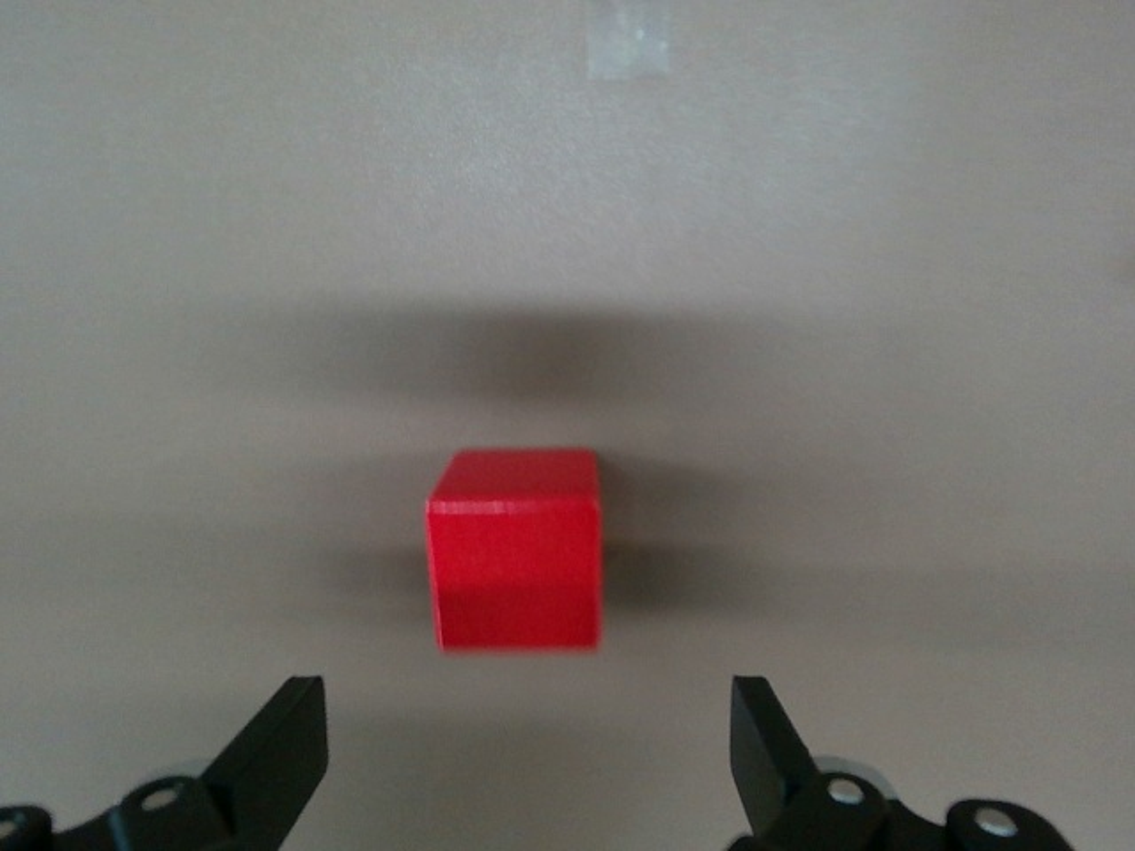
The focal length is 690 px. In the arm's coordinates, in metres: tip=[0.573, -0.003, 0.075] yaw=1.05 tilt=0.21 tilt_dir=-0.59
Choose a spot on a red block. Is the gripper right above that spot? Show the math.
Red block: pixel (509, 513)
Where the gripper would land: (540, 599)
Error right in the image: about -0.007 m
Error up in the image: about 0.028 m
Image right, in the arm's axes = (cos(yaw), sin(yaw)) = (cos(1.05), sin(1.05)) = (0.498, 0.867)
Image up, in the arm's axes = (-sin(yaw), cos(yaw)) = (-0.867, 0.498)
Move = error right * image right + error up * image up = -0.007 * (0.498, 0.867) + 0.028 * (-0.867, 0.498) = (-0.028, 0.008) m
Goal = tip + move = (0.573, -0.003) + (-0.028, 0.008) = (0.545, 0.005) m
Distance to move = sqrt((-0.028)^2 + 0.008^2) = 0.029 m
Lined up (within 0.02 m)? 0.029 >= 0.02, so no
